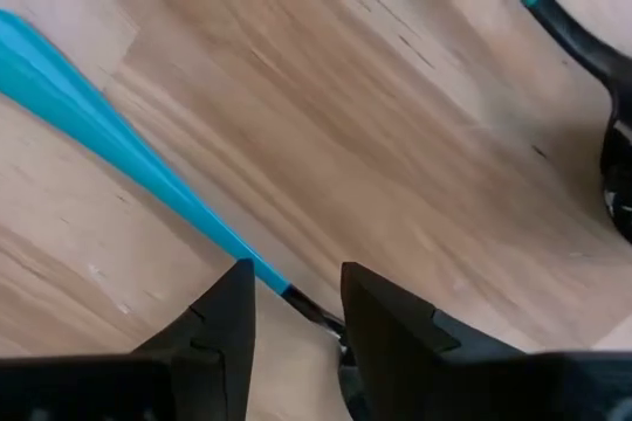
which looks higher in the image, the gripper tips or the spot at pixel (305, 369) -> The gripper tips.
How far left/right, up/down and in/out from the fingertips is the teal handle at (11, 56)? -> 80 millimetres left, 59 millimetres up and 11 millimetres forward.
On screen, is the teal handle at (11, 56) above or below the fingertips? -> Above.
